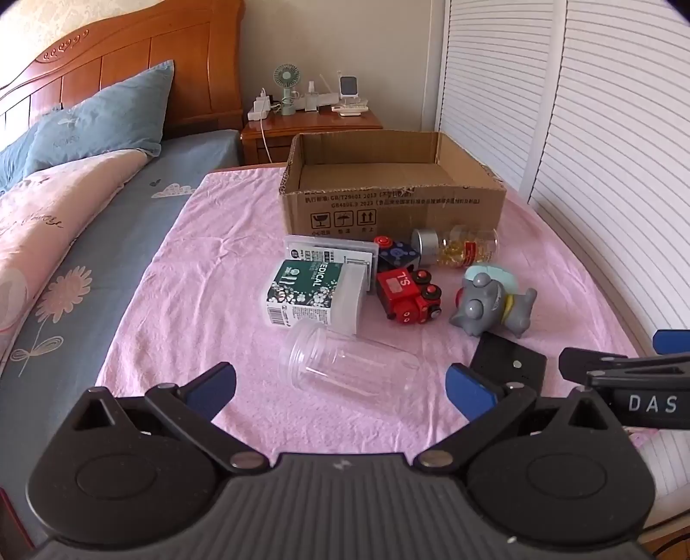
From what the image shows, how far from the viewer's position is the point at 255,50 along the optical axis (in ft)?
3.313

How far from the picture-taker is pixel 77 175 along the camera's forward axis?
1.892ft

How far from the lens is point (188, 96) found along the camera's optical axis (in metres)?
0.954

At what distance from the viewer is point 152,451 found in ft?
0.182

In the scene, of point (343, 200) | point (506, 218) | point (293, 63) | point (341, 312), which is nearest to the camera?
point (341, 312)

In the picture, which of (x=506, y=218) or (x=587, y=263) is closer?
(x=506, y=218)

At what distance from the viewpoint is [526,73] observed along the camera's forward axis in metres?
0.599

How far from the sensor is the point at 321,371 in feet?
0.819

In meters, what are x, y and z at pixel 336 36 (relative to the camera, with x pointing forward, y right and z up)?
(1.020, -0.017, 1.043)

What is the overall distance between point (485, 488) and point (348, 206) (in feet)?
0.981

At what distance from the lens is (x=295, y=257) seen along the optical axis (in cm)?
30.0

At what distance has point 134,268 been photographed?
0.477m

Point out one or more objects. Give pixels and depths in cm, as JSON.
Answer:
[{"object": "red toy train", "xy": [408, 295], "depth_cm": 27.4}, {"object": "blue toy block", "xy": [398, 254], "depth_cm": 31.4}, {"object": "pink cloth", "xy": [207, 301], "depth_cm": 30.9}, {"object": "flat white case", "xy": [327, 254], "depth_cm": 29.2}, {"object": "grey elephant toy", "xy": [492, 308], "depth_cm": 25.1}, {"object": "capsule bottle", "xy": [456, 250], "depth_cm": 31.8}]

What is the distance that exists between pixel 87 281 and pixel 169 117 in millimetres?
868

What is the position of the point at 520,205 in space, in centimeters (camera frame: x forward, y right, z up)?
(45.0, 29.2, 13.6)

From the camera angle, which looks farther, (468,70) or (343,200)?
(468,70)

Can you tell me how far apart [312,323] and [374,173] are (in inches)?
12.78

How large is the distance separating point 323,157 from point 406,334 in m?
0.365
